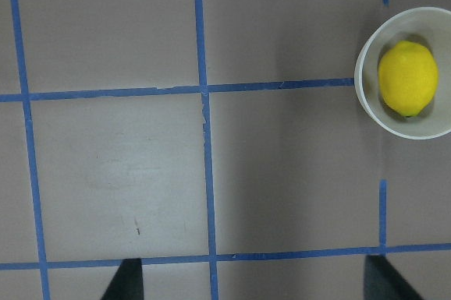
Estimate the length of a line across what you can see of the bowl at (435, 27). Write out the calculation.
Real size ≈ 15.2 cm
Edges: (412, 8), (412, 139)
Size in the image = 139 - 8 = 131 px
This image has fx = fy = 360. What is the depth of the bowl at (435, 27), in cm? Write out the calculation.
Depth = focal length × real size / size in the image = 360 × 15.2 / 131 = 41.8 cm
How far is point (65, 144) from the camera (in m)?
0.492
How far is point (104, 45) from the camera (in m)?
0.476
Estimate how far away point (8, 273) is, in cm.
51.5
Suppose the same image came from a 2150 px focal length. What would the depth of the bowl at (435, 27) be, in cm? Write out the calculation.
Depth = focal length × real size / size in the image = 2150 × 15.2 / 131 = 249.5 cm
